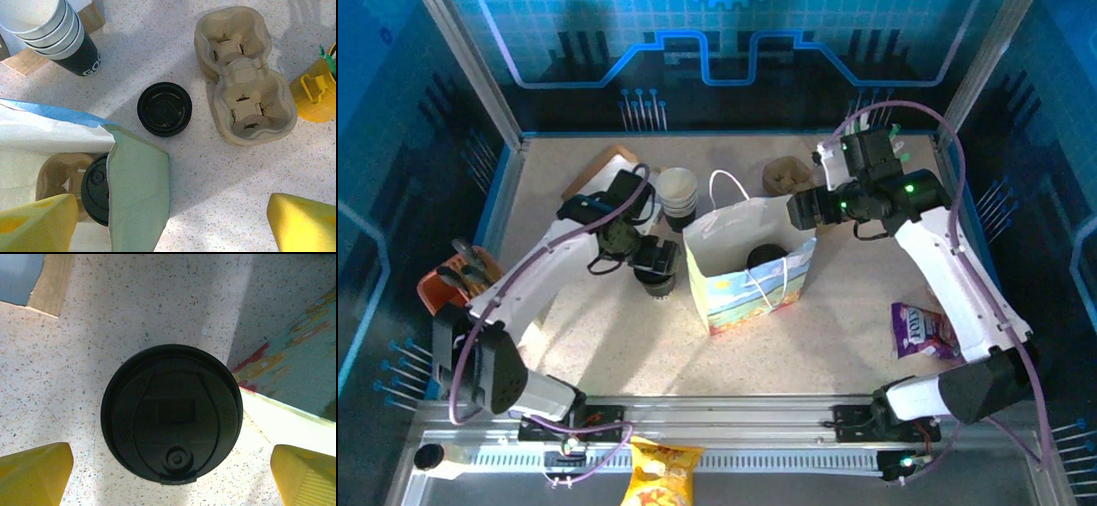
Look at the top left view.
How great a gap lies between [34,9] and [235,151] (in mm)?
356

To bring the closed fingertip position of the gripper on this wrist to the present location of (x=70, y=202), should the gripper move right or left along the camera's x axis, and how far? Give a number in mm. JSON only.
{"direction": "left", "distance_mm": 44}

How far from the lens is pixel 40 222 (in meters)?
0.069

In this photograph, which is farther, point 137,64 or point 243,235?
point 137,64

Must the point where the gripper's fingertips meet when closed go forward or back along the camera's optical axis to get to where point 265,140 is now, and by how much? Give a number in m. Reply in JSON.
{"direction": "forward", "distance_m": 0.180}

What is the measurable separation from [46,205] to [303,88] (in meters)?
0.337

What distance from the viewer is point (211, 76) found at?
325 millimetres

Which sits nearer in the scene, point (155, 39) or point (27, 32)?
point (27, 32)

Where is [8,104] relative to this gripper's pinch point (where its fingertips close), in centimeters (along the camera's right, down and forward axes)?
(-9.3, -4.8, 2.3)

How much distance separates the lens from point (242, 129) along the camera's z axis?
1.027 feet

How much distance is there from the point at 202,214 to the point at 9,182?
289mm

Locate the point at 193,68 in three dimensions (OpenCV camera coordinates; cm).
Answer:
(4.7, -11.3, 38.9)

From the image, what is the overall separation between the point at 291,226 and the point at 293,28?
425mm

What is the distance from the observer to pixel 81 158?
326 mm

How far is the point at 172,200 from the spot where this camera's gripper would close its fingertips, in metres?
0.266

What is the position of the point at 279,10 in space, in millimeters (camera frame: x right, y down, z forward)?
(215, -228, 394)

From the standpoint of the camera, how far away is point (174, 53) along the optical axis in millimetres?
401

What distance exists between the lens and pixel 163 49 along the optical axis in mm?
405

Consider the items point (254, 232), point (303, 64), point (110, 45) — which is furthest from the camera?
point (110, 45)

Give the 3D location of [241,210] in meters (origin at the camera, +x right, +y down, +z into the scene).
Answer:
(0.117, 0.132, 0.329)

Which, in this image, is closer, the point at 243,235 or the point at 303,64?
the point at 243,235

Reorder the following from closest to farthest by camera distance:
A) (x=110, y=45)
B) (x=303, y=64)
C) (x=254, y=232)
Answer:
(x=254, y=232)
(x=303, y=64)
(x=110, y=45)

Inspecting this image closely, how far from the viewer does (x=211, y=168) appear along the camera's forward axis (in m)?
0.348

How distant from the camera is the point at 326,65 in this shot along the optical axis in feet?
0.839

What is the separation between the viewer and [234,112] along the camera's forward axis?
321mm

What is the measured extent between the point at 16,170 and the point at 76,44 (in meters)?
0.204
